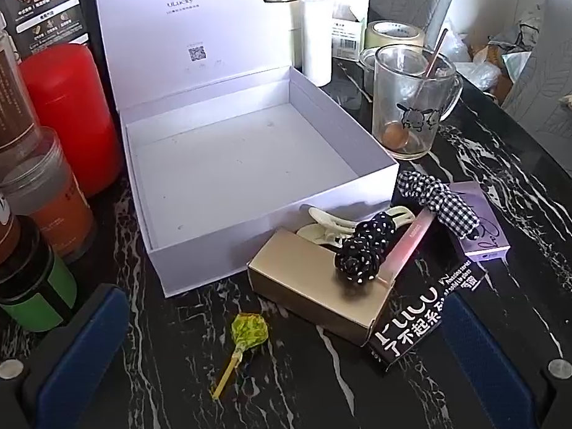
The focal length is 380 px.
(1) Width across the gold box at (291, 271), please.
Solution: About 5.2 centimeters.
(2) Length of the straight line joining the gold box at (291, 271) and the red canister at (61, 78)?
Solution: About 26.6 centimeters.
(3) Which of the white box at (233, 142) and the red canister at (61, 78) is the camera farther from?
Solution: The white box.
